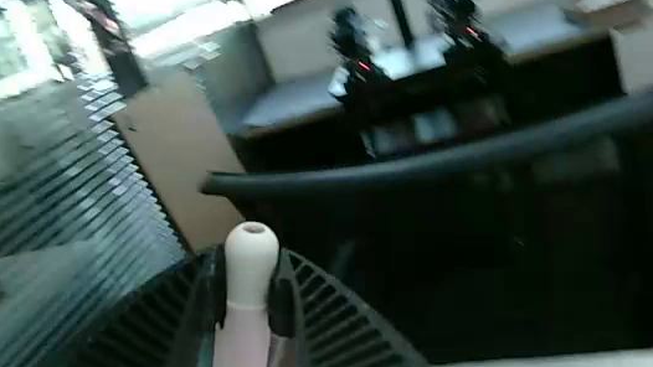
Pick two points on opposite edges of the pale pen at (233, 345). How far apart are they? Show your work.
Physical span ≈ 1.3 cm
Opposite edges: (213, 344), (268, 349)
Apparent span = sqrt((268 - 213)^2 + (349 - 344)^2) = 55 px
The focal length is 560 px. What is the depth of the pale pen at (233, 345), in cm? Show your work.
Depth = focal length * physical span / apparent span = 560 * 1.3 / 55 = 13.2 cm
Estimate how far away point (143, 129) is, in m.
1.29
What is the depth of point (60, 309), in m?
1.06
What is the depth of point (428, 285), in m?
0.71
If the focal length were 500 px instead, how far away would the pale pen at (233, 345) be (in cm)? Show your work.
Depth = focal length * physical span / apparent span = 500 * 1.3 / 55 = 11.8 cm
